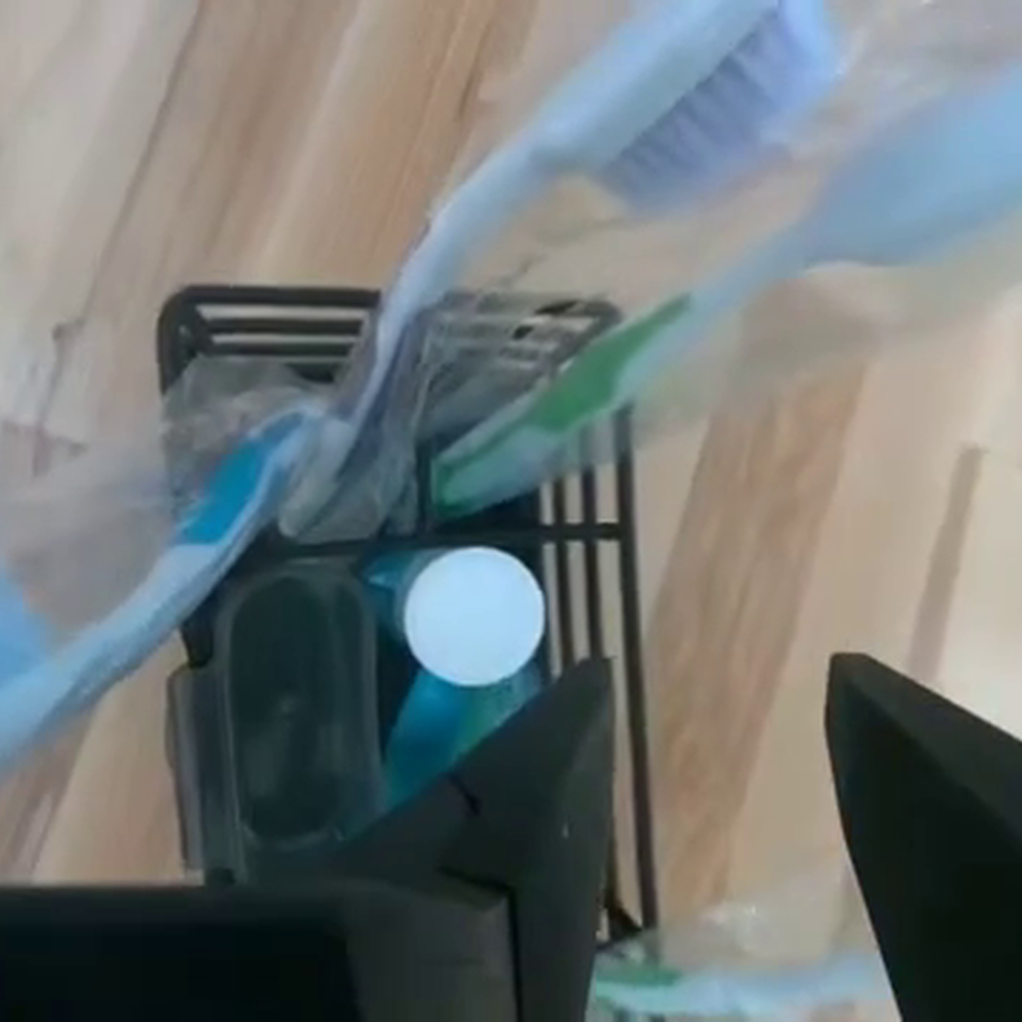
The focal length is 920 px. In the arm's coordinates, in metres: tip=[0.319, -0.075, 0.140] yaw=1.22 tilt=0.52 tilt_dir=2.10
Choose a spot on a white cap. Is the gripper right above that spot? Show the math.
White cap: at (478, 614)
Going straight down, the gripper lands at: (496, 614)
Error right in the picture ≈ -0.024 m
Error up in the picture ≈ 0.006 m
Picture right, in the arm's axes = (cos(yaw), sin(yaw)) = (cos(1.22), sin(1.22)) = (0.344, 0.939)
Picture up, in the arm's axes = (-sin(yaw), cos(yaw)) = (-0.939, 0.344)
Move = error right × picture right + error up × picture up = -0.024 × (0.344, 0.939) + 0.006 × (-0.939, 0.344) = (-0.014, -0.020) m
Target = tip + move = (0.319, -0.075) + (-0.014, -0.020) = (0.305, -0.095) m
Length of the move = √((-0.014)² + (-0.020)²) = 0.024 m
Lined up (within 0.02 m)? 0.024 ≥ 0.02, so no
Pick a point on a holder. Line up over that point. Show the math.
Holder: at (401, 708)
Going straight down, the gripper lands at: (496, 614)
Error right in the picture ≈ -0.034 m
Error up in the picture ≈ -0.009 m
Picture right, in the arm's axes = (cos(yaw), sin(yaw)) = (cos(1.22), sin(1.22)) = (0.344, 0.939)
Picture up, in the arm's axes = (-sin(yaw), cos(yaw)) = (-0.939, 0.344)
Move = error right × picture right + error up × picture up = -0.034 × (0.344, 0.939) + (-0.009) × (-0.939, 0.344) = (-0.003, -0.035) m
Target = tip + move = (0.319, -0.075) + (-0.003, -0.035) = (0.316, -0.110) m
Length of the move = √((-0.003)² + (-0.035)²) = 0.035 m
Lined up already (within 0.02 m)? 0.035 ≥ 0.02, so no
